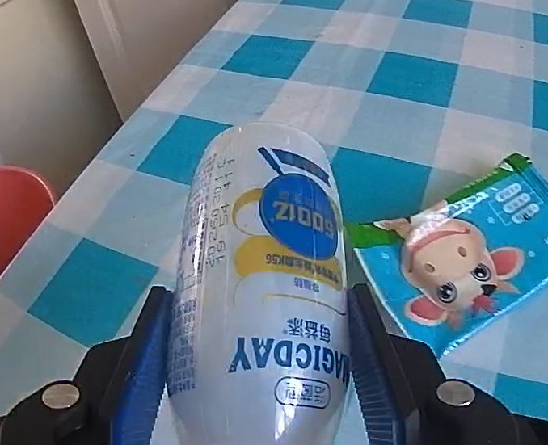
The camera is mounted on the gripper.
(1) So how far away from us is the spot at pixel (153, 72) in this picture (metres)?
Solution: 0.785 m or so.
(2) What is the distance between the camera and the spot at pixel (307, 120) (metres)?
Solution: Around 0.306 m.
(3) Compute the depth of the spot at pixel (229, 207) in camera coordinates. Give it in metres.
Solution: The camera is 0.110 m from the spot at pixel (229, 207).
